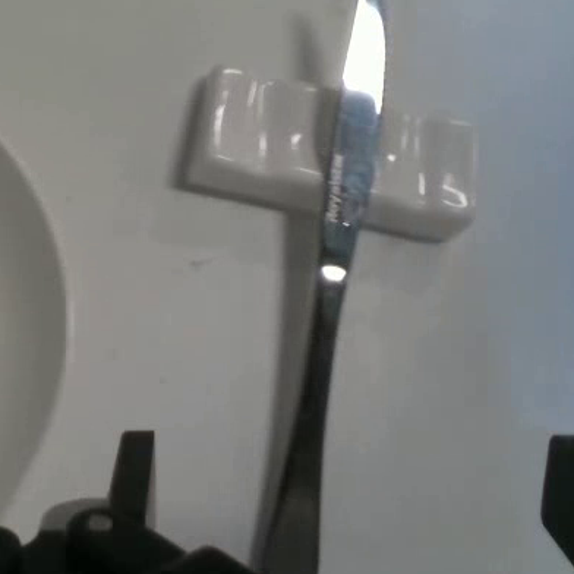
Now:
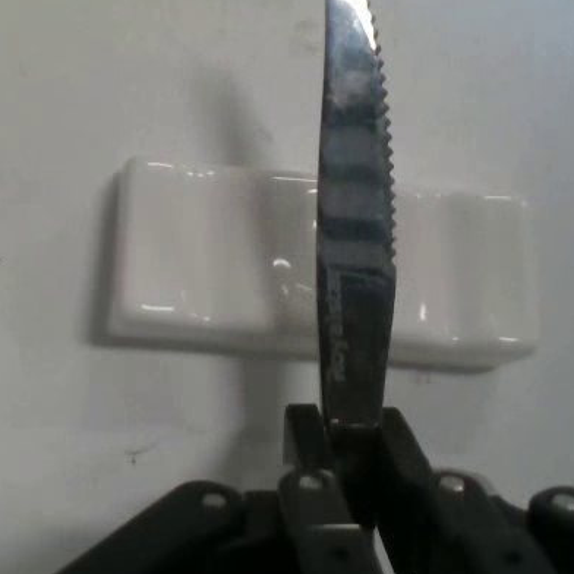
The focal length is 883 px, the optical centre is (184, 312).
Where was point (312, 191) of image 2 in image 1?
[336, 102]
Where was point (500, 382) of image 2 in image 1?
[448, 254]
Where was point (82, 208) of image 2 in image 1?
[177, 97]
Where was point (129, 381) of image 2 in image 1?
[198, 216]
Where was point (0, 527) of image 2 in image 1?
[104, 298]
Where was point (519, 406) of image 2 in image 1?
[459, 271]
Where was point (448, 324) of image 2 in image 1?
[418, 200]
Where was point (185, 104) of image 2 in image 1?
[254, 38]
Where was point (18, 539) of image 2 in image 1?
[114, 307]
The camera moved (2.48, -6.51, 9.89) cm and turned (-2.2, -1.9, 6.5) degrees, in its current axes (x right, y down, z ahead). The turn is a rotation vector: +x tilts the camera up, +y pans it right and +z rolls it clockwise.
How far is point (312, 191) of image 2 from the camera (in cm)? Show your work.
Match in image 1: (336, 102)
Lens distortion: small
With the camera's turn undone = (336, 102) rotated by (2.2, 1.9, -6.5) degrees = (341, 47)
Shift in y = 47 - 191 = -144 px
Pixels from centre = 47 - 312 = -265 px
Depth = (focal length · move down - pixels from centre · move ahead) / shift = (883 · (-6.51) - (-265) · 9.89) / (-144) = (-5748.33 - (-2620.85)) / (-144) = -3127.48 / (-144) = 21.7 cm
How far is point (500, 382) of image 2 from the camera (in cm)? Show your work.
Match in image 1: (448, 254)
Lens distortion: small
With the camera's turn undone = (448, 254) rotated by (2.2, 1.9, -6.5) degrees = (471, 187)
Shift in y = 187 - 382 = -195 px
Pixels from centre = 187 - 312 = -125 px
Depth = (focal length · move down - pixels from centre · move ahead) / shift = (883 · (-6.51) - (-125) · 9.89) / (-195) = (-5748.33 - (-1236.25)) / (-195) = -4512.08 / (-195) = 23.1 cm
